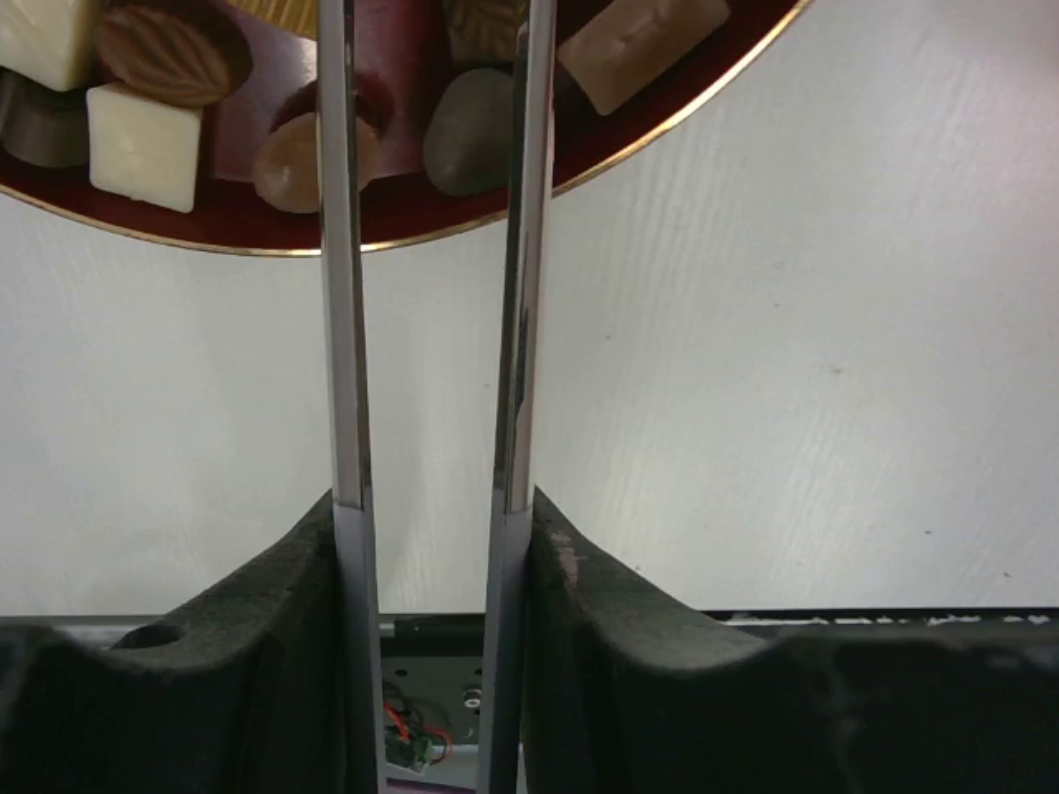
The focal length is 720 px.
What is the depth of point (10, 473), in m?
0.289
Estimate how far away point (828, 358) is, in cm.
25.0
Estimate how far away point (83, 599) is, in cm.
34.1
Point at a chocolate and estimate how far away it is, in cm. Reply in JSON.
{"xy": [172, 50], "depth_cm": 17.1}
